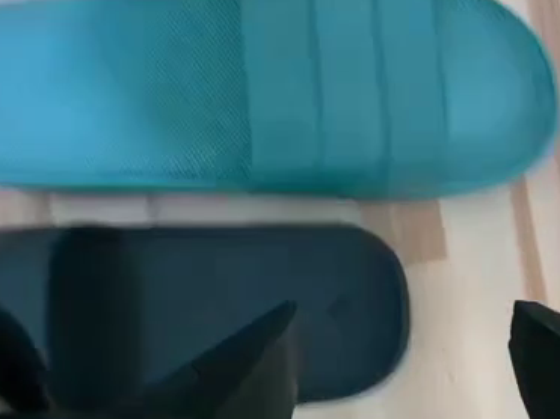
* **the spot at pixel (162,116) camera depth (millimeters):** 206
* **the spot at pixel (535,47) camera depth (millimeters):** 191
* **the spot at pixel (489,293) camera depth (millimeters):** 214
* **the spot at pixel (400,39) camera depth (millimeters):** 171
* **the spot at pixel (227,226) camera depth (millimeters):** 221
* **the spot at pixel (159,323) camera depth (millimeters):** 209
